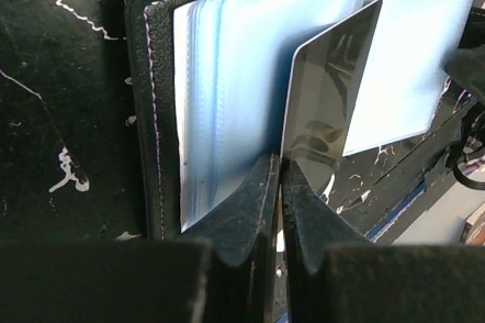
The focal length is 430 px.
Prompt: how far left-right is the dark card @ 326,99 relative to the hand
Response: Right 0.6 inches

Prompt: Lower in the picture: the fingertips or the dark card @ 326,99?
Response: The fingertips

